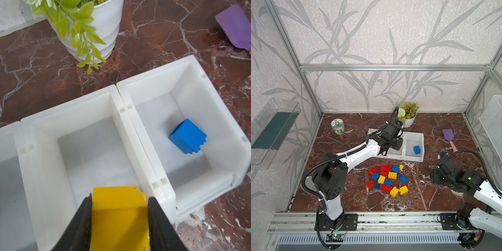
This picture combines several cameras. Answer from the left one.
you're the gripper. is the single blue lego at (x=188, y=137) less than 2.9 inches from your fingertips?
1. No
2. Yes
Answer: 1
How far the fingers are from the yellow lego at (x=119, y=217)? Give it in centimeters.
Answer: 0.6 centimeters
